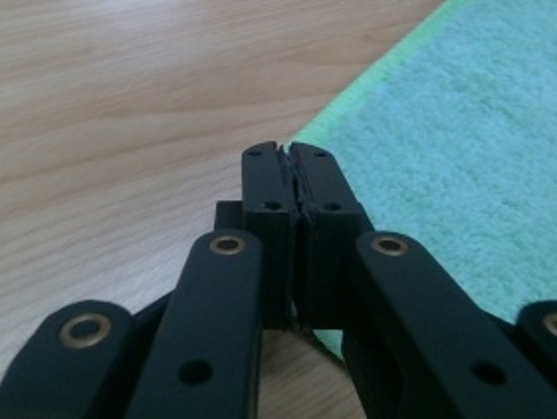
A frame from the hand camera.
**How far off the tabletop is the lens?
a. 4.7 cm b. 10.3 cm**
b

